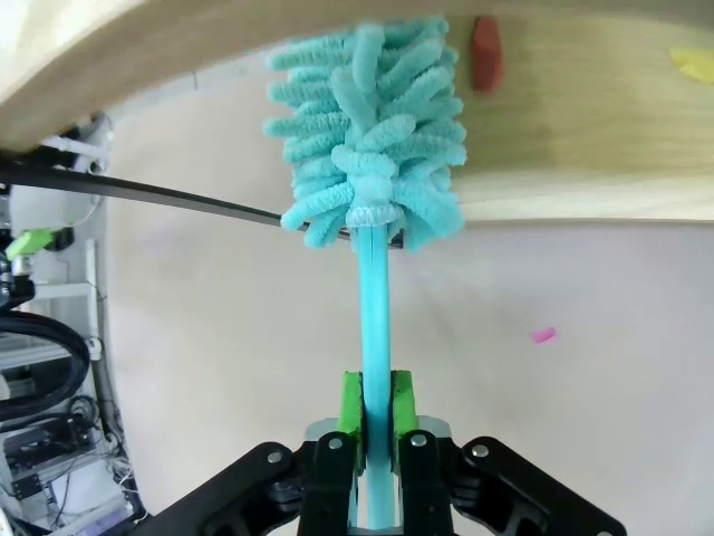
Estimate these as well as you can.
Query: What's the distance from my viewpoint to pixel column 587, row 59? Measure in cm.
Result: About 16.6 centimetres from the camera.
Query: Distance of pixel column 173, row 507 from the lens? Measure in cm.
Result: Estimated at 7.9 centimetres.
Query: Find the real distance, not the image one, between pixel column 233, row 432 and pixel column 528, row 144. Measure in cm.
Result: About 41.5 centimetres apart.
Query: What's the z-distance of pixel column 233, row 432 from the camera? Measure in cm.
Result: That's 42.7 centimetres.
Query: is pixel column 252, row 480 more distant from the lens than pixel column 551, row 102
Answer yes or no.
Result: no
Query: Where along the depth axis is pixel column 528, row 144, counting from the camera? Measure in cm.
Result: I'd estimate 17.9 centimetres.
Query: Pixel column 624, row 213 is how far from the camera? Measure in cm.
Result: 16.5 centimetres.
